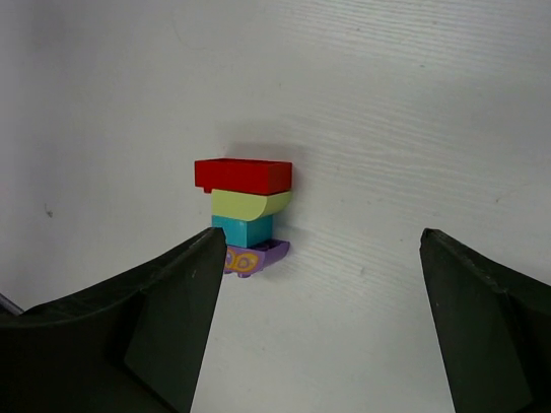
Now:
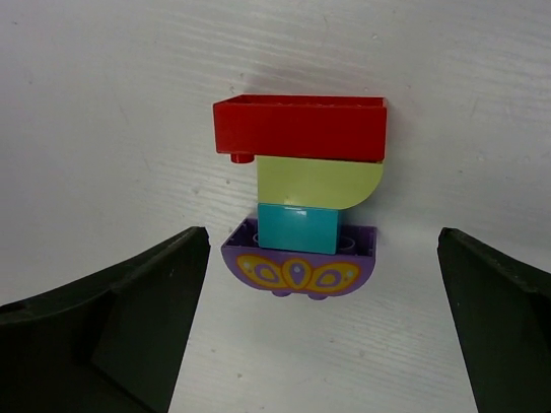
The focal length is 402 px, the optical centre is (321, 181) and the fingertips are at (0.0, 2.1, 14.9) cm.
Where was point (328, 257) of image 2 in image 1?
[243, 249]
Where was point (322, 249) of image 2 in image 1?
[240, 244]
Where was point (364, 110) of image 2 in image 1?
[260, 166]
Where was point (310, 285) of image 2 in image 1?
[234, 266]
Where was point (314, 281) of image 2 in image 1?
[236, 264]
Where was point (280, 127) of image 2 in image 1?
[222, 174]
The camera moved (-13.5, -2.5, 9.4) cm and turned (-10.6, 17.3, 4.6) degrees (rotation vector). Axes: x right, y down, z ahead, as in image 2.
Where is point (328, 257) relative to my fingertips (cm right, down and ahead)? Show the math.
In image 1: (243, 249)
Lens distortion: small
With the camera's turn undone = (243, 249) rotated by (10.6, -17.3, -4.6) degrees = (111, 189)
Parallax in x = 111 - 328 = -217 px
Pixels from centre = 111 - 321 = -210 px
Depth = (focal length * move right - pixels from centre * move ahead) / parallax = (402 * (-13.5) - (-210) * 9.4) / (-217) = (-5427 - (-1974)) / (-217) = -3453 / (-217) = 15.9 cm
Right of the camera = (x - centre x) * depth / focal length = (328 - 321) * 15.9 / 402 = 0.3 cm
Down from the camera = (y - centre y) * depth / focal length = (257 - 181) * 15.9 / 402 = 3.0 cm
From the fingertips = (right, down, depth) - fingertips = (0.3, 3.0, 15.9) - (0.0, 2.1, 14.9) = (0.3, 0.9, 1.0) cm
If I closed now, would that point be between the fingertips? maybe
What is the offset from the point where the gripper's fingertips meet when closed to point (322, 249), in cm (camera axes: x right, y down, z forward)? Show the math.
In image 1: (240, 244)
Lens distortion: small
With the camera's turn undone = (240, 244) rotated by (10.6, -17.3, -4.6) degrees = (106, 184)
Parallax in x = 106 - 322 = -216 px
Pixels from centre = 106 - 321 = -215 px
Depth = (focal length * move right - pixels from centre * move ahead) / parallax = (402 * (-13.5) - (-215) * 9.4) / (-216) = (-5427 - (-2021)) / (-216) = -3406 / (-216) = 15.8 cm
Right of the camera = (x - centre x) * depth / focal length = (322 - 321) * 15.8 / 402 = 0.0 cm
Down from the camera = (y - centre y) * depth / focal length = (249 - 181) * 15.8 / 402 = 2.7 cm
From the fingertips = (right, down, depth) - fingertips = (0.0, 2.7, 15.8) - (0.0, 2.1, 14.9) = (0.0, 0.6, 0.9) cm
If I closed now, would that point be between the fingertips? maybe
